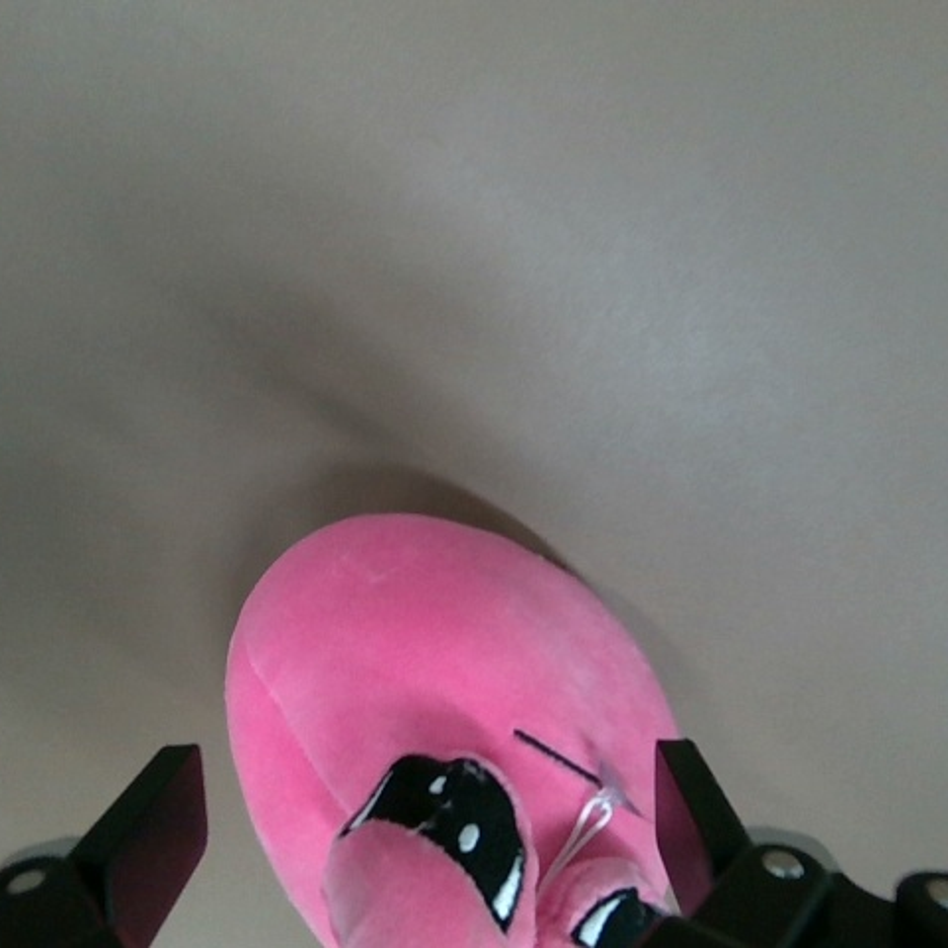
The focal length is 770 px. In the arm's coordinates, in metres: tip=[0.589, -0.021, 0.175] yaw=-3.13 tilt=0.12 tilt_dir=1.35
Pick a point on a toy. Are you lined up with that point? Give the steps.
Toy: at (437, 670)
Where the gripper would land: (447, 628)
Gap right in the image ~ -0.002 m
Gap up in the image ~ -0.008 m
Image right, in the arm's axes = (cos(yaw), sin(yaw)) = (cos(-3.13), sin(-3.13)) = (-1.000, -0.012)
Image up, in the arm's axes = (-sin(yaw), cos(yaw)) = (0.012, -1.000)
Move = gap right * image right + gap up * image up = -0.002 * (-1.000, -0.012) + (-0.008) * (0.012, -1.000) = (0.002, 0.008) m
Goal = tip + move = (0.589, -0.021) + (0.002, 0.008) = (0.591, -0.013) m
Distance to move = sqrt(0.002**2 + 0.008**2) = 0.008 m
Lined up (within 0.02 m)? 0.008 < 0.02, so yes
